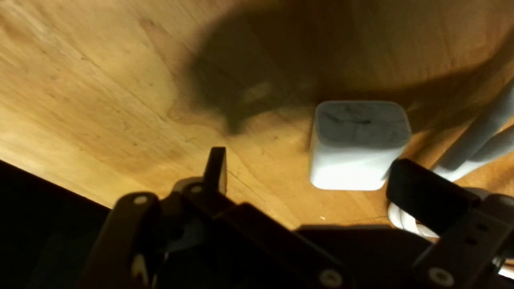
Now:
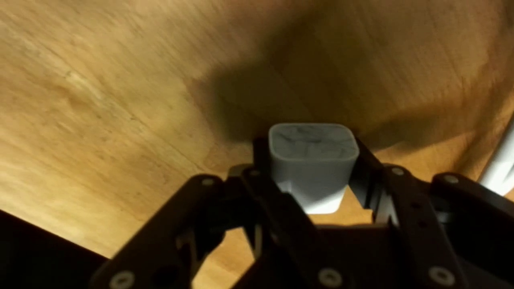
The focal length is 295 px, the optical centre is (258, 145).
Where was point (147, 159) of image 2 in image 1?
[104, 103]
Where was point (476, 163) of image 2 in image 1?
[445, 145]
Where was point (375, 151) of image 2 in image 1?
hidden
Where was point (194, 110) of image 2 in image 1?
[154, 58]
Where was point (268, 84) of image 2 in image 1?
[239, 40]
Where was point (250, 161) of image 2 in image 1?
[218, 118]
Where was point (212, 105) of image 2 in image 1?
[175, 55]
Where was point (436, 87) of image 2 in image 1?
[421, 66]
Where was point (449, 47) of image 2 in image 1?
[444, 25]
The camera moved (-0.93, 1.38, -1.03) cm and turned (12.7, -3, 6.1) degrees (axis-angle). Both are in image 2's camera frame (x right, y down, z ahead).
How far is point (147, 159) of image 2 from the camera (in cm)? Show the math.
Same point in image 1: (104, 103)
Lens distortion: small
Corrected for the turn = (104, 103) rotated by (-12.7, 3, -6.1) degrees = (123, 184)
Disparity in y = 184 - 159 = 25 px
Pixels from centre = 184 - 145 = 39 px
Depth = (focal length * move down - pixels from centre * move ahead) / disparity = (295 * 1.38 - 39 * (-1.03)) / 25 = (407.1 - (-40.17)) / 25 = 447.27 / 25 = 17.9 cm
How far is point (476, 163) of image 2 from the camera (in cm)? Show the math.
Same point in image 1: (445, 145)
Lens distortion: small
Corrected for the turn = (445, 145) rotated by (-12.7, 3, -6.1) degrees = (473, 190)
Disparity in y = 190 - 163 = 27 px
Pixels from centre = 190 - 145 = 45 px
Depth = (focal length * move down - pixels from centre * move ahead) / disparity = (295 * 1.38 - 45 * (-1.03)) / 27 = (407.1 - (-46.35)) / 27 = 453.45 / 27 = 16.8 cm
